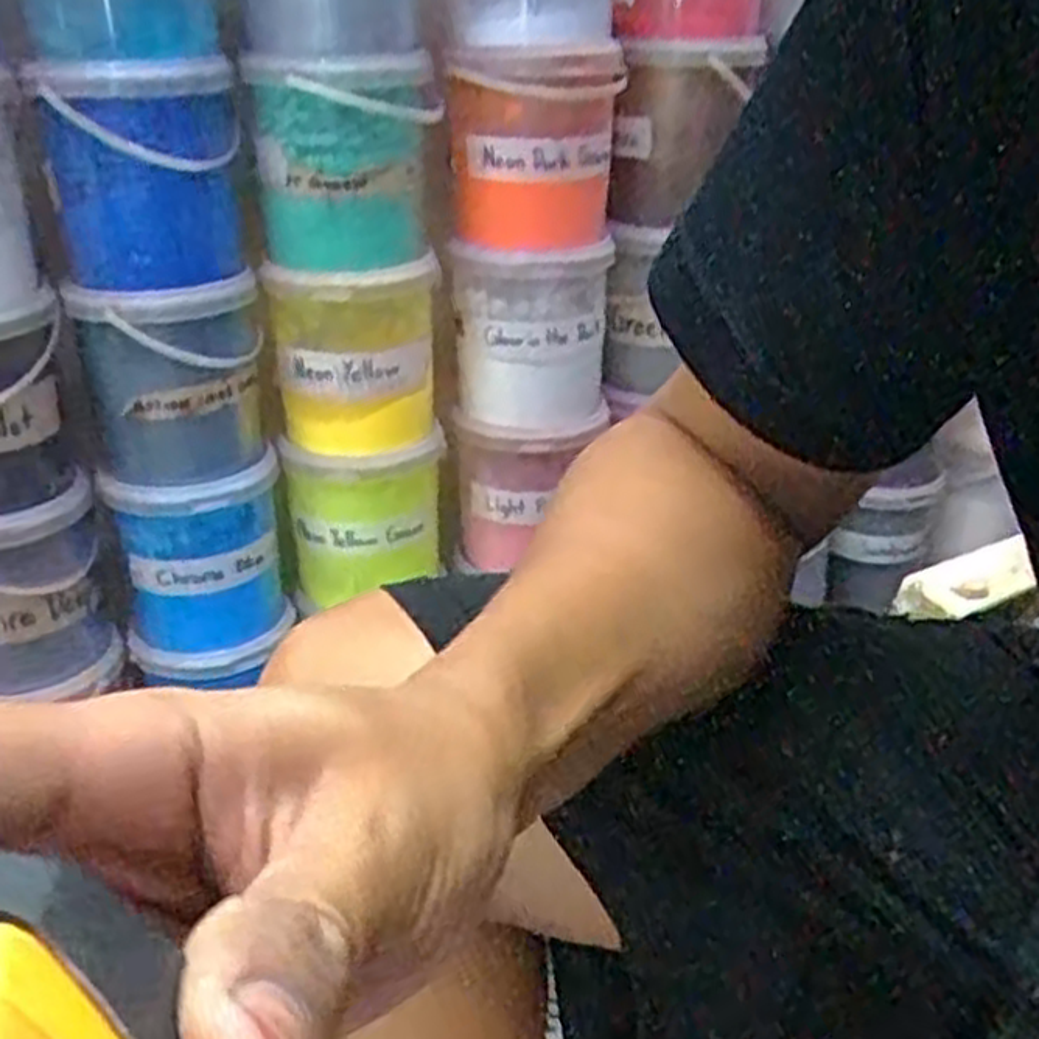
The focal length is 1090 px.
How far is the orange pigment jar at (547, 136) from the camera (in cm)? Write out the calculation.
Endpoints: (539, 50), (537, 253)
True span ≈ 18.5 cm
Span in pixels = sqrt((539 - 537)^2 + (253 - 50)^2) = 203 px
Distance = focal length * true span / span in pixels = 1090 * 18.5 / 203 = 99.3 cm
